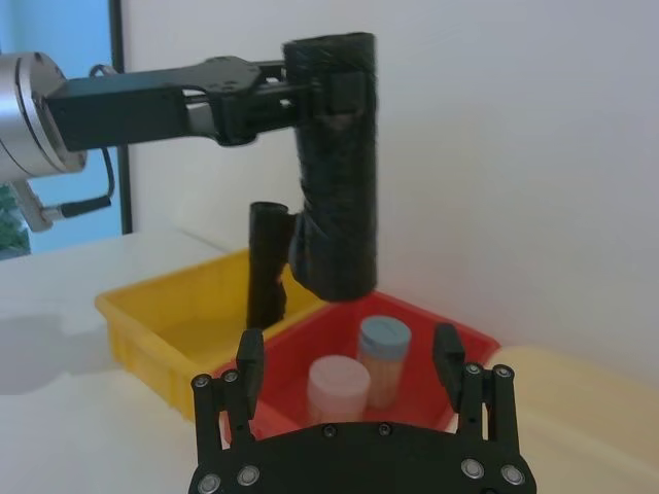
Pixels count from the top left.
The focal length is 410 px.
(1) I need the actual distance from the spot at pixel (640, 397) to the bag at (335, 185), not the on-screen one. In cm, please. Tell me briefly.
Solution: Estimated: 37.1 centimetres.
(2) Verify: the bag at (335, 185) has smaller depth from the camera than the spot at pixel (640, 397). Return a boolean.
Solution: True
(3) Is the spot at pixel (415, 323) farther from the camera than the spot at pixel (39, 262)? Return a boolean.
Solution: False
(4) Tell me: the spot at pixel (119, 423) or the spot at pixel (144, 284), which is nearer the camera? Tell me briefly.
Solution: The spot at pixel (119, 423) is nearer the lens.
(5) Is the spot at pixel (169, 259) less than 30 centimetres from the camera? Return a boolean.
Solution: False
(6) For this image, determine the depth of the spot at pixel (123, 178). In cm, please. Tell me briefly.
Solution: The camera is 88.2 centimetres from the spot at pixel (123, 178).
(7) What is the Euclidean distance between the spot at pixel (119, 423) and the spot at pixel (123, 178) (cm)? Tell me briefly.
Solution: Around 65.2 centimetres.
